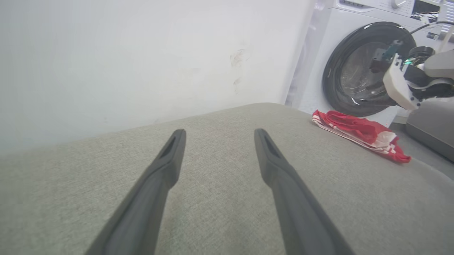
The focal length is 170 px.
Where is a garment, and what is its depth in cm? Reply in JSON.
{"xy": [358, 133], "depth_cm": 36.6}
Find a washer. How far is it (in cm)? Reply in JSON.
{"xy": [311, 81], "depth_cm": 86.2}
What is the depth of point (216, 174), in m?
0.21
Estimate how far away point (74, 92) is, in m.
0.37
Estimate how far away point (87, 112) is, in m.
0.40
